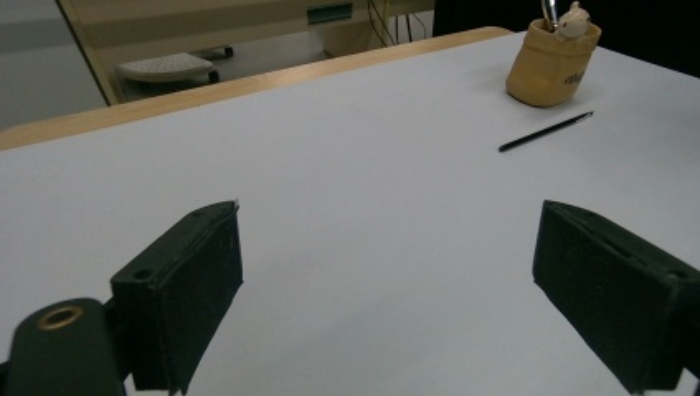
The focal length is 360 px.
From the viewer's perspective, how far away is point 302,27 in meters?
1.500

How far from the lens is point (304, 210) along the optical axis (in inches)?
11.09

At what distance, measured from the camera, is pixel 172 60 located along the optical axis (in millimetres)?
1750

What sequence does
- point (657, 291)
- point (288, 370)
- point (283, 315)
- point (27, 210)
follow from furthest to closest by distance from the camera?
point (27, 210), point (283, 315), point (288, 370), point (657, 291)

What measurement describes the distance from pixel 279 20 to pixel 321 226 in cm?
140.2

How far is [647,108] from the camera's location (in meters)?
0.413

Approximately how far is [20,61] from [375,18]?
1.291 meters

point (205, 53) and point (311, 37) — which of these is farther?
point (311, 37)

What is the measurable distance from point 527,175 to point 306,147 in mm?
204

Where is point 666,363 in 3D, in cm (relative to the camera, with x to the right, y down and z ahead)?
(5.7, 3.0, 6.4)

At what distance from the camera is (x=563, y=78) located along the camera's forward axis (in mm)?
387

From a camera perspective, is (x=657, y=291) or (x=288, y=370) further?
(x=288, y=370)

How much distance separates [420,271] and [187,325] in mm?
189

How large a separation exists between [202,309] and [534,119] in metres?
0.408

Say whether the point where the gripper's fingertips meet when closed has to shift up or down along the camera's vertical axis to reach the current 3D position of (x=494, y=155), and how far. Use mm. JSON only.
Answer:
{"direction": "up", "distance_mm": 47}

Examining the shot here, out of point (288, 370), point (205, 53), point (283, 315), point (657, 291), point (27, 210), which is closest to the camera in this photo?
point (657, 291)

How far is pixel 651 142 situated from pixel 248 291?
1.336 ft

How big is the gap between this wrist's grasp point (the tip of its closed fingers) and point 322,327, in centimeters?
12.0

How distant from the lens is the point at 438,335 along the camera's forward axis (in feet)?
0.675

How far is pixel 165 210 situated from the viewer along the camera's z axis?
0.279 meters

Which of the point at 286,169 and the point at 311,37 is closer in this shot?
the point at 286,169

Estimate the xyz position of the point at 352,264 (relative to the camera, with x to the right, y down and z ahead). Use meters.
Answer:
(0.001, 0.046, 0.243)

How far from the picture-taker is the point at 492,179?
1.028 ft

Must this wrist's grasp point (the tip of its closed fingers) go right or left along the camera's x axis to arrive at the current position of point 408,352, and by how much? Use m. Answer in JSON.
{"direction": "right", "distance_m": 0.022}

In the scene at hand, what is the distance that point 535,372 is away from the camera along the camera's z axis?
19.0cm

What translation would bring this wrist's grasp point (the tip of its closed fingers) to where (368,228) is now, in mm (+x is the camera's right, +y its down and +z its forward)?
(4, 16, 155)

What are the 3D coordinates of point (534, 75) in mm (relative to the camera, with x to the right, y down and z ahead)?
(203, -136, 396)
